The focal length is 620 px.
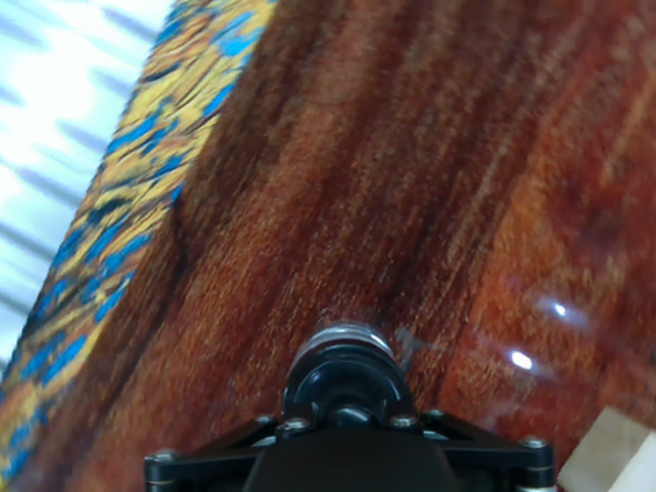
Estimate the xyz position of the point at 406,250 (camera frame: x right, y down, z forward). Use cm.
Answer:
(5.2, 0.3, 40.3)

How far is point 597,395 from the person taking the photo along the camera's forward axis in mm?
401

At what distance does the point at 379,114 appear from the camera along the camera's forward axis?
0.40m

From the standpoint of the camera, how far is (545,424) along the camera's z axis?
1.314 ft

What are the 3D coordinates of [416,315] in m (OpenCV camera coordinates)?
(0.058, 0.045, 0.402)

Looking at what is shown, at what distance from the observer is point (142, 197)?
0.40m

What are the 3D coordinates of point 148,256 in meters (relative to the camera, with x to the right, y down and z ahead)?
(-0.116, 0.007, 0.404)

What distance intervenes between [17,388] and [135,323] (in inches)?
3.16

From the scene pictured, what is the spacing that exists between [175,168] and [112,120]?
5.0cm

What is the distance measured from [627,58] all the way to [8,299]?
43.3cm

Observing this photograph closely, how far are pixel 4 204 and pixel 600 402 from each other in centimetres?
40.8

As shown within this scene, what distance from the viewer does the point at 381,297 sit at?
40.2 centimetres

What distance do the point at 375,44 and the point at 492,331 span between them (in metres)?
0.20

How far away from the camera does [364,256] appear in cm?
40.3

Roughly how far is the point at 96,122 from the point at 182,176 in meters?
0.07

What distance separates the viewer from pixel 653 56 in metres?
0.40

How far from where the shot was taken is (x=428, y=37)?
40.4cm

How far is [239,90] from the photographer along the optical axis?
405 millimetres
